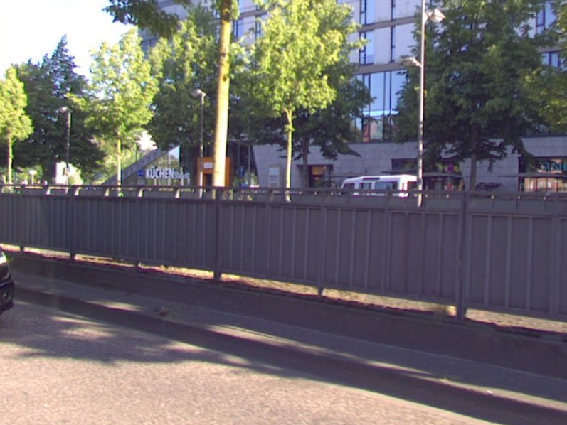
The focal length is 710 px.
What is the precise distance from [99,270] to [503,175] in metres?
39.5

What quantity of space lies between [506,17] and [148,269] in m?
24.7

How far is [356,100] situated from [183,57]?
12217 mm

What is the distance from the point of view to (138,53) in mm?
29668

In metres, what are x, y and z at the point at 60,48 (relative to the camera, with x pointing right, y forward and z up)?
(-18.53, 59.74, 13.37)

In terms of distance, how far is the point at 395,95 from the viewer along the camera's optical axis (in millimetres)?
33746

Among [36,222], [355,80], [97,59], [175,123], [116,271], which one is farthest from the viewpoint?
[175,123]

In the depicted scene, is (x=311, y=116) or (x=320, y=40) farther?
(x=311, y=116)

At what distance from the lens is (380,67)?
168ft

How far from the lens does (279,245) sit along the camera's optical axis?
6.68 m

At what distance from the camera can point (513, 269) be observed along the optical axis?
16.4 feet

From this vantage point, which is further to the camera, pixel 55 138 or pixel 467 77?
pixel 55 138

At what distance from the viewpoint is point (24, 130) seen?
126 feet

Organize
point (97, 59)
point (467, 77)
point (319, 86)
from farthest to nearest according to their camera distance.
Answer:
point (467, 77), point (97, 59), point (319, 86)

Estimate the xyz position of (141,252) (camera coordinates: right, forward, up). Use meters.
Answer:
(-1.59, 8.20, -0.43)

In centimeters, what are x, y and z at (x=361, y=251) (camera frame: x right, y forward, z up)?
(66, 599, -31)

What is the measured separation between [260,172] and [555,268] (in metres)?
55.7

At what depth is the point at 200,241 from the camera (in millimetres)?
7523

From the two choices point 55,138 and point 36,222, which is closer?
point 36,222

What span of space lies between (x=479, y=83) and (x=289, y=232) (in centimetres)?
2407

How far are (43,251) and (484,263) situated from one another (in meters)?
7.17

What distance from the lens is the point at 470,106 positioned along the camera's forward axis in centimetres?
2866

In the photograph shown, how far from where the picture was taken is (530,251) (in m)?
4.92
